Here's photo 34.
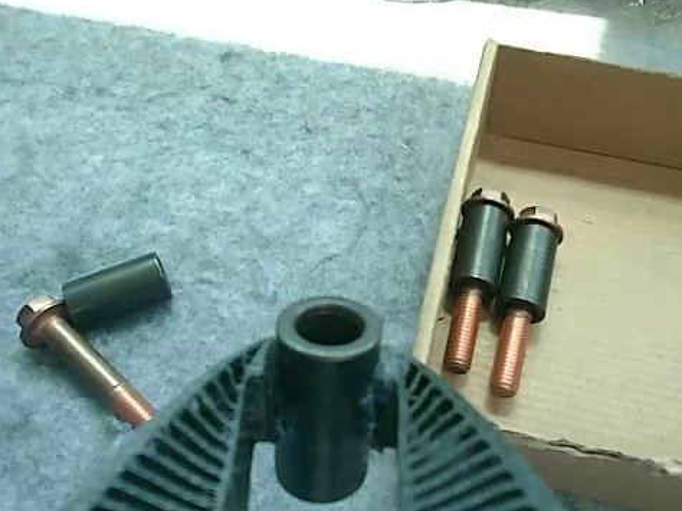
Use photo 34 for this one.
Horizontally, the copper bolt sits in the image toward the left.
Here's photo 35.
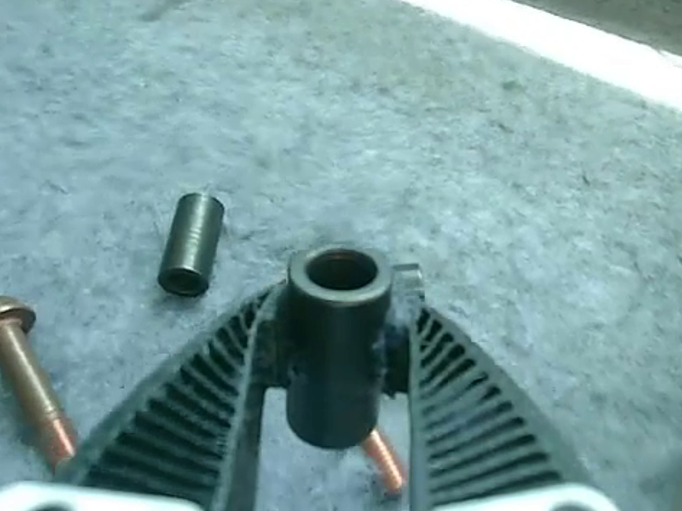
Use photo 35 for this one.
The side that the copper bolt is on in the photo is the left.
